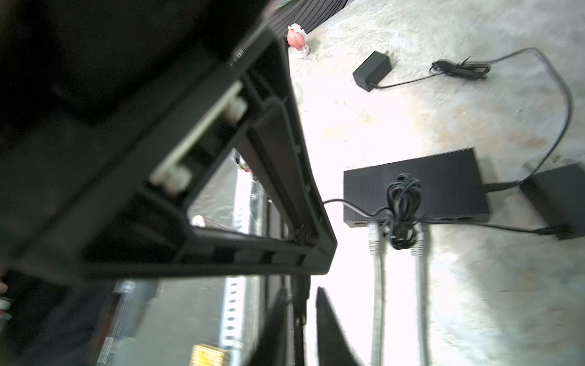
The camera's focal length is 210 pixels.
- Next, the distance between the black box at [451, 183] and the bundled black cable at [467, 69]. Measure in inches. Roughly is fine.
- 6 in
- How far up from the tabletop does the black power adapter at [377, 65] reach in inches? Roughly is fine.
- 1 in
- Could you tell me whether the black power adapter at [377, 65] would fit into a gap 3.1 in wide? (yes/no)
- Yes
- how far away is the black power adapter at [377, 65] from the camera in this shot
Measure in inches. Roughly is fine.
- 13 in
